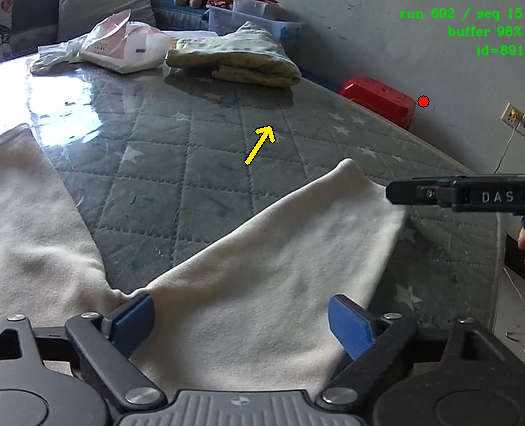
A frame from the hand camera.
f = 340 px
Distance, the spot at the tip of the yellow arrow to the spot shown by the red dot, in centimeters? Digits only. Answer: 131.9
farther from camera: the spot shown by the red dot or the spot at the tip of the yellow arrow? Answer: spot shown by the red dot
